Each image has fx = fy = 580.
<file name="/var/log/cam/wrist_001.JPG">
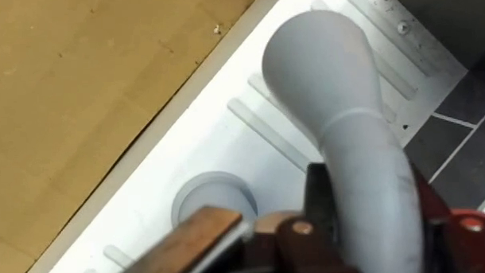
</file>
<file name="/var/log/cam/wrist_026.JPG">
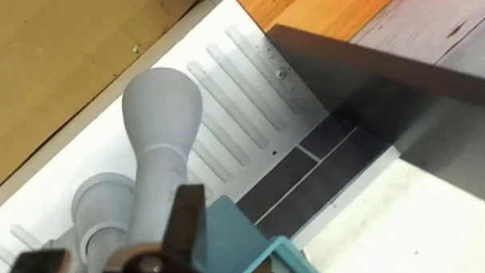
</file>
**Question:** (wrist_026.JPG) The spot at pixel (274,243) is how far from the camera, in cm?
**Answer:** 25.6 centimetres.

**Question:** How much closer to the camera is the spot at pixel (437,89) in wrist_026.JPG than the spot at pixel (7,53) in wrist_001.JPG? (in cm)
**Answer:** 18.0 centimetres.

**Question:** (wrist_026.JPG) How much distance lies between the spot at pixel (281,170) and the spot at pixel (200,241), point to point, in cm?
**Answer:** 27.5 centimetres.

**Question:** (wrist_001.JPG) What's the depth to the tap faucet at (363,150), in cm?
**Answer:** 15.1 centimetres.

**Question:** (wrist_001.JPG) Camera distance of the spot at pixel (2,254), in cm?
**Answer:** 42.0 centimetres.

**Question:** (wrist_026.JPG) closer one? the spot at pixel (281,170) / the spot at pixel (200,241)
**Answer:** The spot at pixel (200,241).

